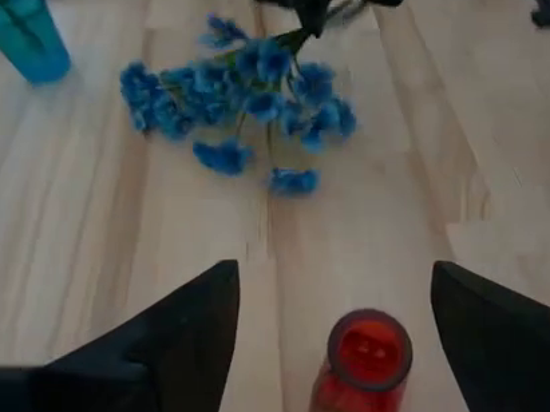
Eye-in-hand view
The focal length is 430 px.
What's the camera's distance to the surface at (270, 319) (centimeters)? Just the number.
31.7
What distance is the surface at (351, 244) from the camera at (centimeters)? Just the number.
34.5
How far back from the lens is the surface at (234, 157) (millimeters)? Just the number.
399
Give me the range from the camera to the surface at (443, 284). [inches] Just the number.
3.8
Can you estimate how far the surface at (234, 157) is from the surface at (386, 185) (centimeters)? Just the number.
13.8
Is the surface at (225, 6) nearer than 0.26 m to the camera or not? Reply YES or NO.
NO.
